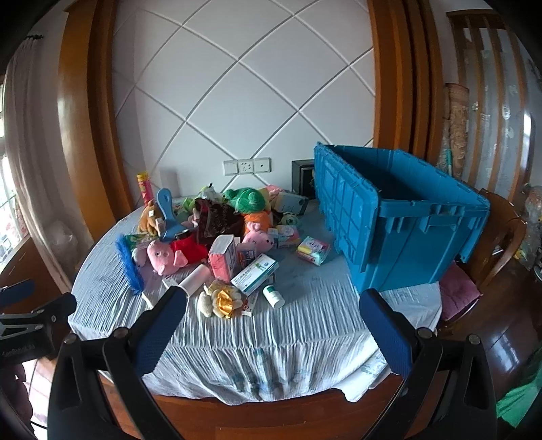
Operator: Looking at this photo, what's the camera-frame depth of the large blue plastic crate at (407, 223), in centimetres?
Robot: Somewhere near 34.3 centimetres.
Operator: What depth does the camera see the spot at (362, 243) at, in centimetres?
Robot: 38.1 centimetres, roughly.
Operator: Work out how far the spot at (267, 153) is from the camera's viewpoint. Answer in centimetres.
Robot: 109.6 centimetres.
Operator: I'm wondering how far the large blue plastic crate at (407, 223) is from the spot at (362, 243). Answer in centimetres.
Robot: roughly 10.1 centimetres
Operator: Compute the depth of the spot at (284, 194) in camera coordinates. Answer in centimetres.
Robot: That's 82.1 centimetres.
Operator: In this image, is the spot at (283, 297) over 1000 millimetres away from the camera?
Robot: No
